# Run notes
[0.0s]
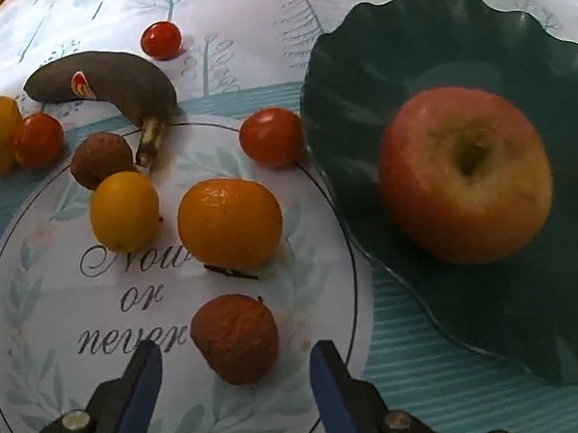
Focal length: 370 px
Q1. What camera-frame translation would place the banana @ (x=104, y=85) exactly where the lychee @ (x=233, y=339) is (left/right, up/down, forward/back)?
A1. 7.7 centimetres to the right, then 12.7 centimetres down, then 7.6 centimetres back

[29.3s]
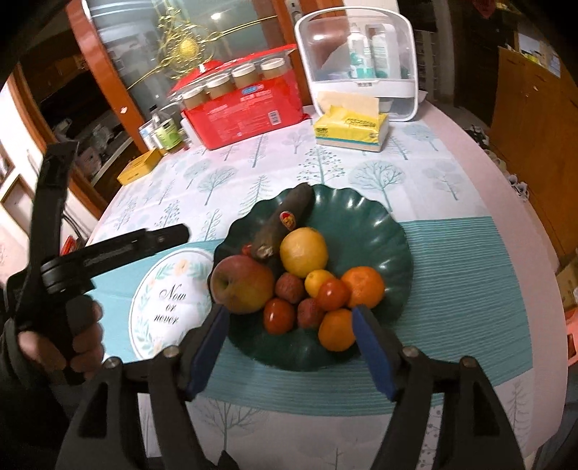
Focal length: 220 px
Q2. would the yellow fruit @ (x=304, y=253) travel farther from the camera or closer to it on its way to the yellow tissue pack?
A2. Farther

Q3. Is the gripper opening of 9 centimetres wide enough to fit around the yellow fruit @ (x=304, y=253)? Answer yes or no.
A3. Yes

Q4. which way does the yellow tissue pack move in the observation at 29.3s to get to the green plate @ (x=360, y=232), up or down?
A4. Down

